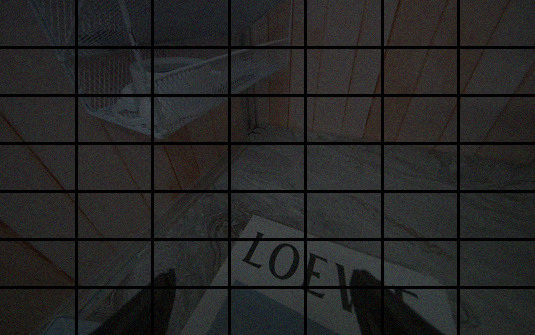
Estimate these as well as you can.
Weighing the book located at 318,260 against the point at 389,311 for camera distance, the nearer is the point at 389,311.
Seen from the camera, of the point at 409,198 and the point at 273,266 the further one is the point at 409,198.
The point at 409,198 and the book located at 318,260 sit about 19.6 centimeters from each other.
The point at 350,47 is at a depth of 37.5 centimeters.
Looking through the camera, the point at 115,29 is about 18.2 centimeters away.
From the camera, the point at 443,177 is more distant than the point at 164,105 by 13.5 centimeters.
